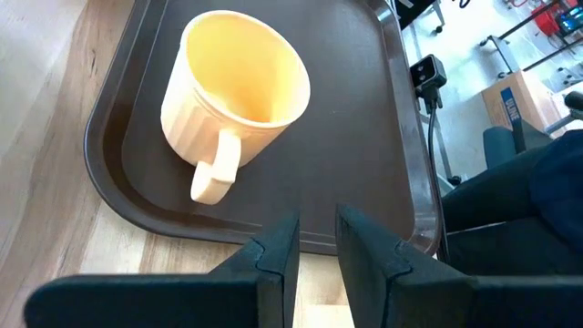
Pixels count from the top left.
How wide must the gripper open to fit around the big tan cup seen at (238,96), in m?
0.070m

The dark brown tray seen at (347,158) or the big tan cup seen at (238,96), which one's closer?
The big tan cup

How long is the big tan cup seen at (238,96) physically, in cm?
10.5cm

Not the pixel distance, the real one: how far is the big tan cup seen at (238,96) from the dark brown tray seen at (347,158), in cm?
15.2cm

